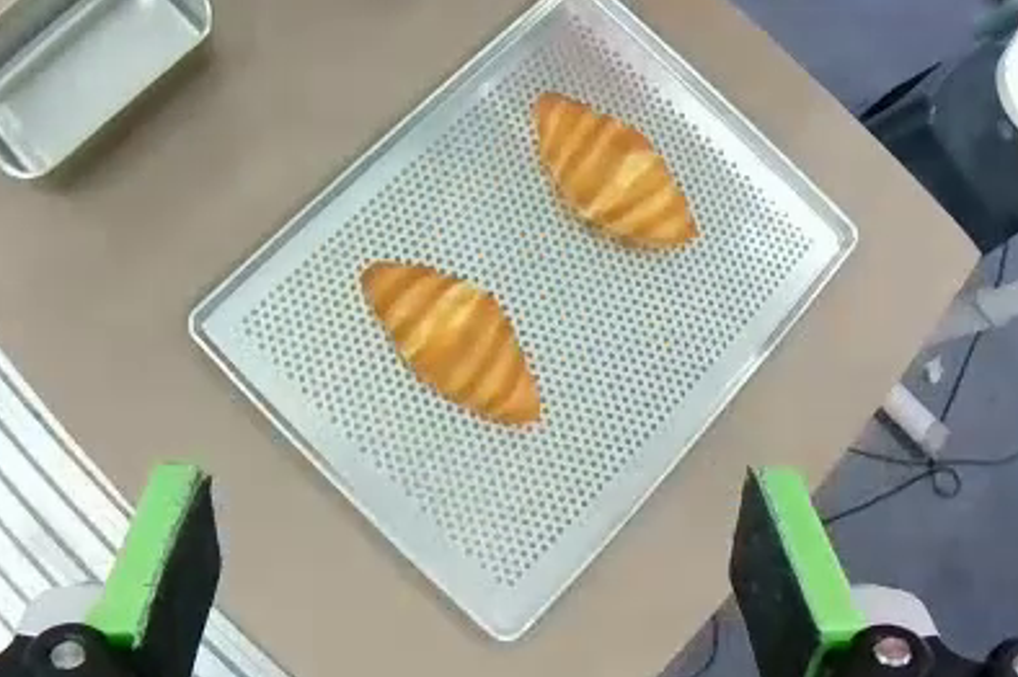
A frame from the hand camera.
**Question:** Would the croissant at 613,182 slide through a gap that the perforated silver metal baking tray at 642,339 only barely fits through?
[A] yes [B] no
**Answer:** A

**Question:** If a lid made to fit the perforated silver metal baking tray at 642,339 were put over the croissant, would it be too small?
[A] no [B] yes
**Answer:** A

